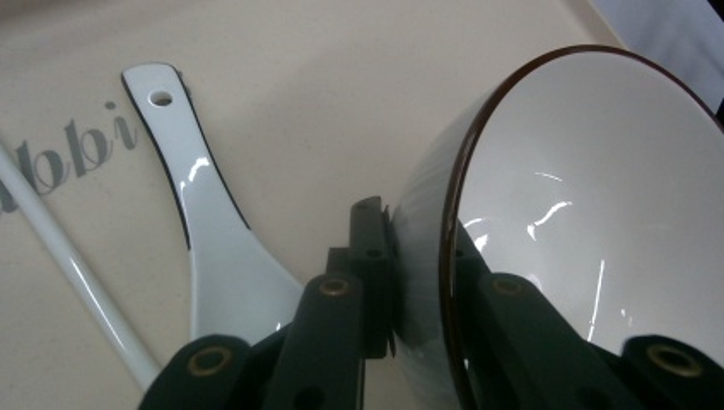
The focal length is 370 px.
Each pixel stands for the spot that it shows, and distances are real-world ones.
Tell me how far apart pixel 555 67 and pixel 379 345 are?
9.6 centimetres

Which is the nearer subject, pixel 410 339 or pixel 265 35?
pixel 410 339

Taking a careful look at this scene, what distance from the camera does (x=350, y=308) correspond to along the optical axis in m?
0.07

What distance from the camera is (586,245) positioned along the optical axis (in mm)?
165

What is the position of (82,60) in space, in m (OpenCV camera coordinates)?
(-0.094, -0.048, 0.123)

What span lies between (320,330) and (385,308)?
0.02 meters

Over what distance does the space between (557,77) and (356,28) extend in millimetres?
96

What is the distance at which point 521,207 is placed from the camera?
164 millimetres

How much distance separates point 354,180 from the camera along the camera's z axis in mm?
151

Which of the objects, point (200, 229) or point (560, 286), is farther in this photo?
point (560, 286)

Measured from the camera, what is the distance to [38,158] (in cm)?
11.1

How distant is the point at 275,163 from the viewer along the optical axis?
0.461ft

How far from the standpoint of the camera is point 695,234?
0.14 metres

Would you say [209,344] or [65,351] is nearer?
[209,344]

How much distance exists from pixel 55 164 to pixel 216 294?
0.06 meters

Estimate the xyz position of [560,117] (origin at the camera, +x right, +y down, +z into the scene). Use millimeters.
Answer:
(73, -32, 136)

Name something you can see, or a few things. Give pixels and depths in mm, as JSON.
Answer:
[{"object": "tray", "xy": [342, 103], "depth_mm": 159}, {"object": "white spoon", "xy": [214, 248], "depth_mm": 123}, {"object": "white chopstick", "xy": [67, 257], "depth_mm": 107}, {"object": "bowl", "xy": [596, 212], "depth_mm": 163}]

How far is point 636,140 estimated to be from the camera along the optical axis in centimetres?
14.3
